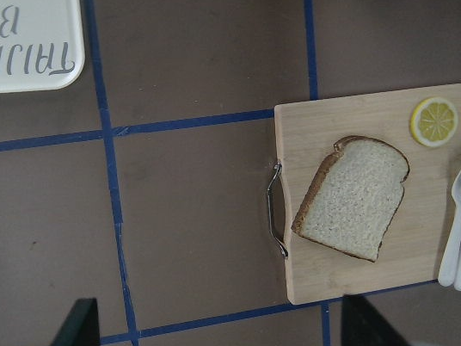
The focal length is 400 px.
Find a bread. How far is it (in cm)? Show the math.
Pixel: (354, 194)
Edges: (331, 247), (377, 139)
Apparent span = √((377 − 331)² + (247 − 139)²) = 117 px
Real span ≈ 13.1 cm
Distance from the camera = focal length × real span ÷ apparent span = 400 × 13.1 ÷ 117 = 44.8 cm
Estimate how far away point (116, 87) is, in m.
0.43
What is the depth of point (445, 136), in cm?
46.7
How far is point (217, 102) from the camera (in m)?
0.44
